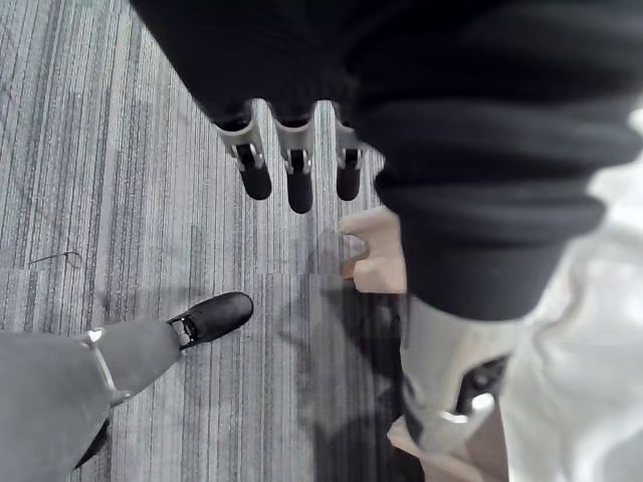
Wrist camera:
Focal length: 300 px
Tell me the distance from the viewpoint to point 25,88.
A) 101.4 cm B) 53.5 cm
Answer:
B
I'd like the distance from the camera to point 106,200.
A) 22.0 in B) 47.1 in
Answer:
A
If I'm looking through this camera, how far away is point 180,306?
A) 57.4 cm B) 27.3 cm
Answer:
A
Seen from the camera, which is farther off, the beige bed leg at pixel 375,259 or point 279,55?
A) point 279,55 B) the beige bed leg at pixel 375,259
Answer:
B
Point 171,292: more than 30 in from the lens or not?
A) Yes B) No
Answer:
B
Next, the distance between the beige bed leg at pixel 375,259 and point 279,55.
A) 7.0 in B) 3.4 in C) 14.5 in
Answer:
C
